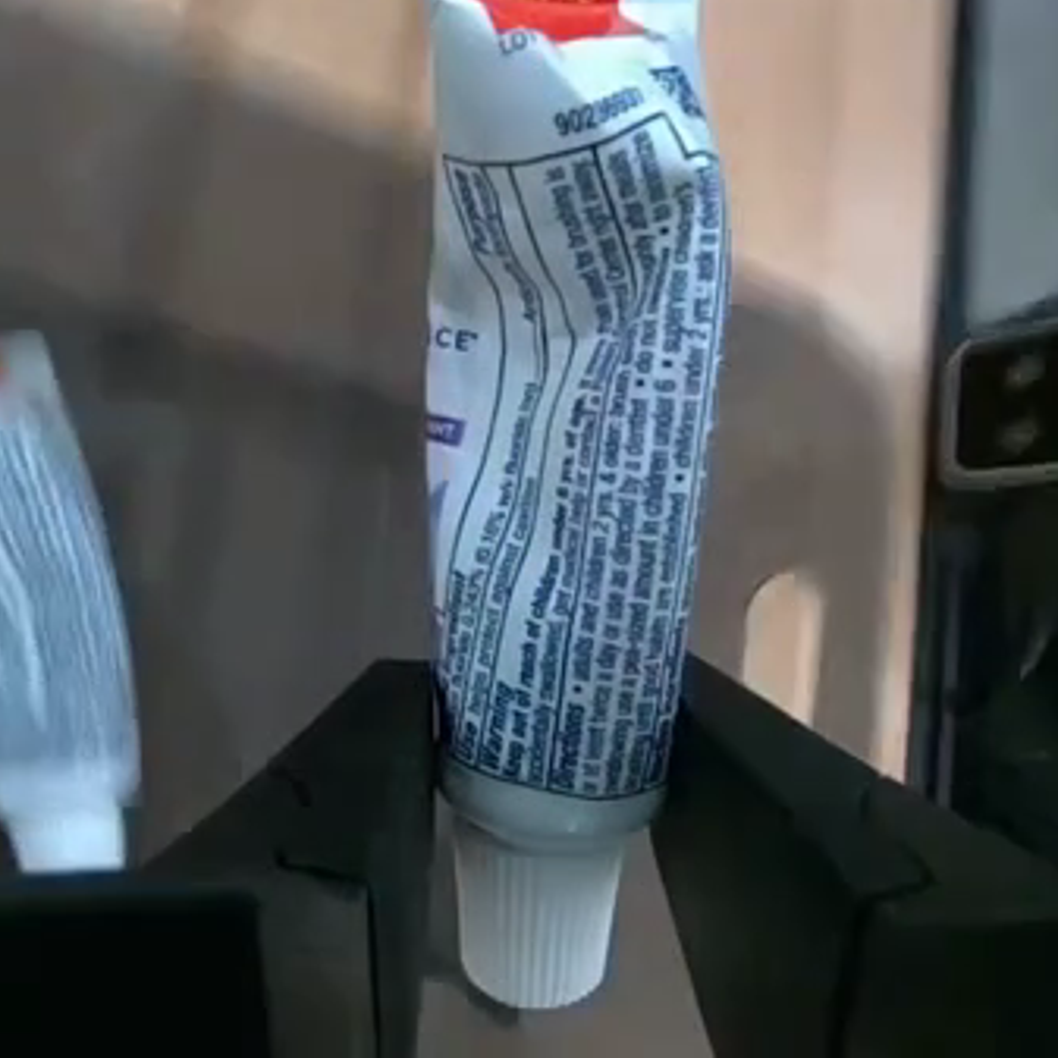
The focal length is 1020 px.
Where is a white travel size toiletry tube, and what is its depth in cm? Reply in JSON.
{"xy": [569, 400], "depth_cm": 8.4}
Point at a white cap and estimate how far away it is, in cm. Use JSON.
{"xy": [538, 924], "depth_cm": 9.5}
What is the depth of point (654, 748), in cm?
8.9
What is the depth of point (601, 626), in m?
0.086
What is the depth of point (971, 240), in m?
0.334
